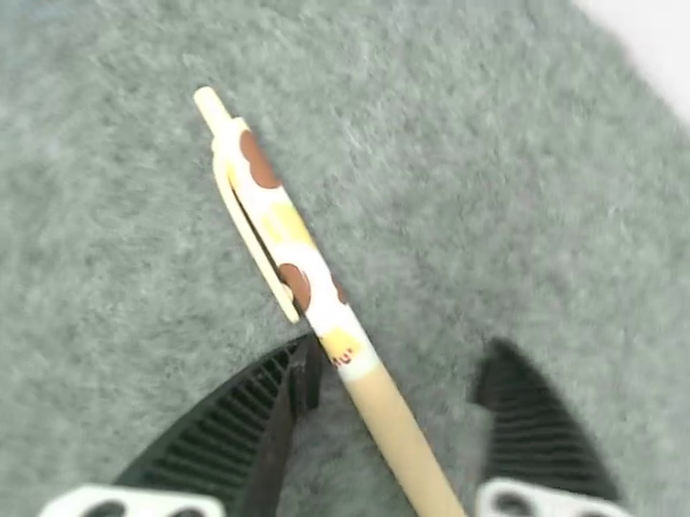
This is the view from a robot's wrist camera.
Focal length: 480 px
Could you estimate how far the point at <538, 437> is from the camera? 9.1 centimetres
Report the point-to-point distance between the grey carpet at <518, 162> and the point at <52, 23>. 12.3 centimetres
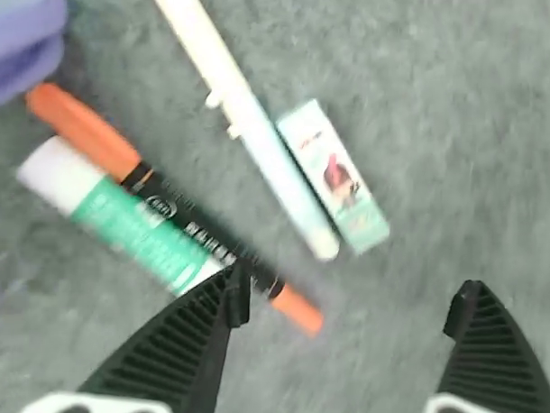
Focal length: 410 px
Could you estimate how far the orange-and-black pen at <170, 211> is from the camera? 15.4 centimetres
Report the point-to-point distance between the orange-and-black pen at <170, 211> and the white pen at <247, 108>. 4.8 centimetres
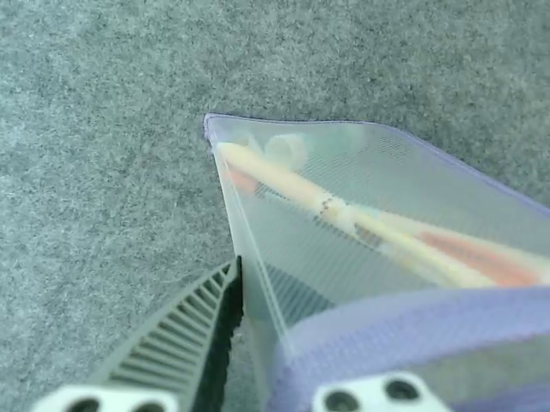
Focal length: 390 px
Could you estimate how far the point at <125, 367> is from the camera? 8.1 centimetres
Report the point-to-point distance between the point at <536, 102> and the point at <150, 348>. 33.0 centimetres
